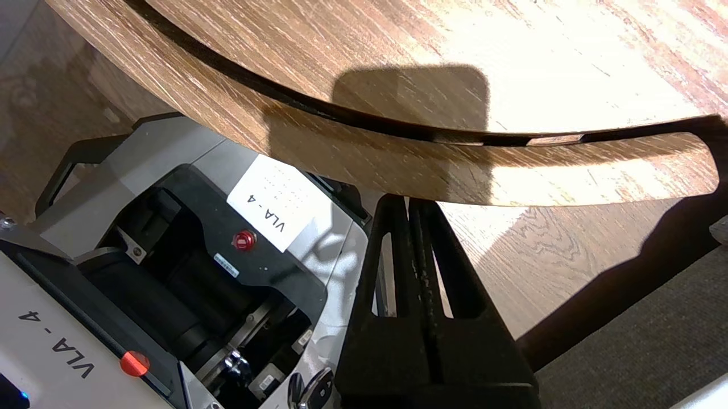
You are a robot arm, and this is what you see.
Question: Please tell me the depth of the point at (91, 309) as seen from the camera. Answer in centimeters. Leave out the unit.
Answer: 31.4

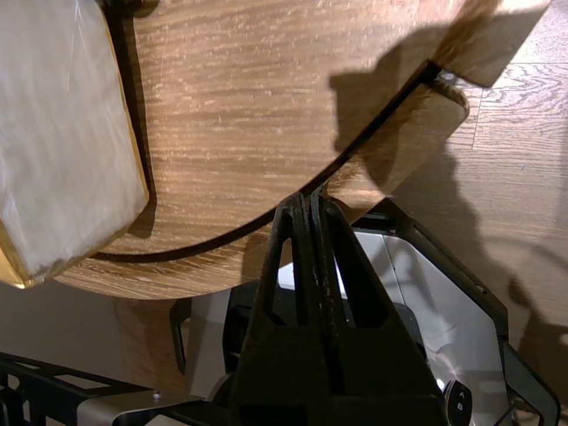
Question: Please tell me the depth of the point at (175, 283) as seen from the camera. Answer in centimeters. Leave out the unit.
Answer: 17.6

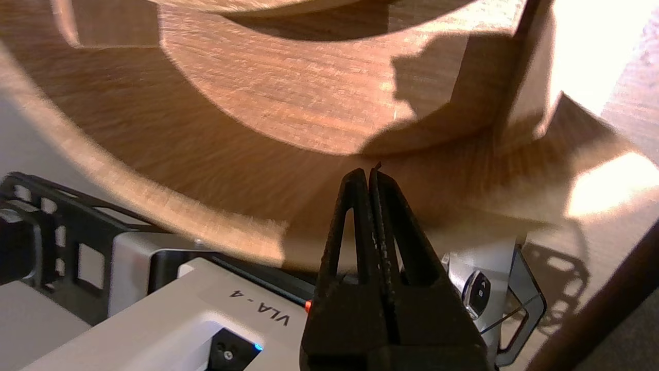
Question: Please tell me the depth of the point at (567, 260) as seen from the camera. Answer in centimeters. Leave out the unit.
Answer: 68.8

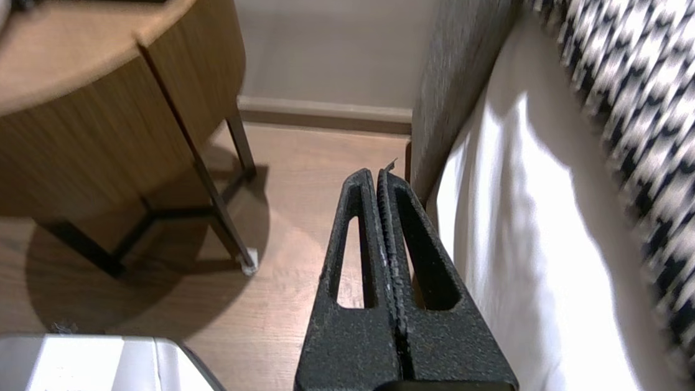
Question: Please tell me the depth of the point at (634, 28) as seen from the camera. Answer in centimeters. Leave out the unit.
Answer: 24.3

